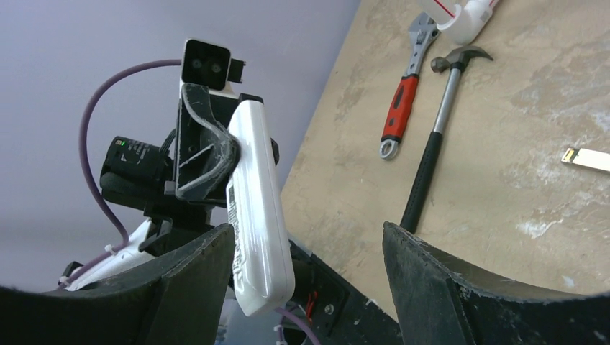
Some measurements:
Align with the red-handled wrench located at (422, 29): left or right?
That's right.
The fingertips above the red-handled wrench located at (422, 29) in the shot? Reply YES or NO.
NO.
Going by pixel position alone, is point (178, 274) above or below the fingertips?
In the camera image, point (178, 274) is below the fingertips.
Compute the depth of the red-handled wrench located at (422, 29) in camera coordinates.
The camera is 477mm from the red-handled wrench located at (422, 29).
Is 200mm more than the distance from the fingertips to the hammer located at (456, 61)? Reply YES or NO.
NO.
